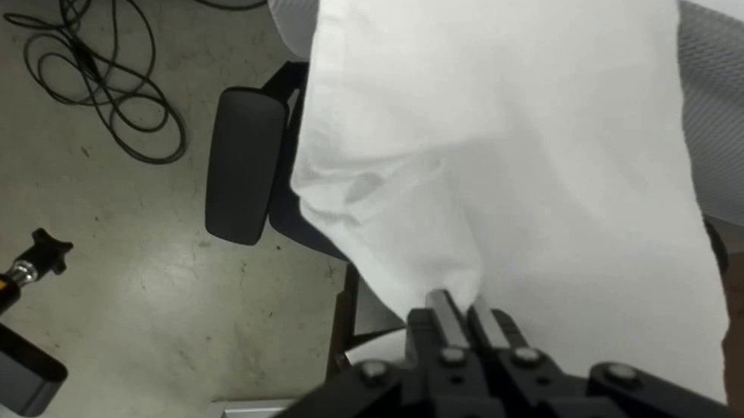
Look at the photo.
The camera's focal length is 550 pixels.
Which half of the photo, left or right, would you crop off to keep the part of the white towel at pixel 490,179? Left.
Would cropping away the left half of the photo leave the part of the white towel at pixel 490,179 in it? Yes.
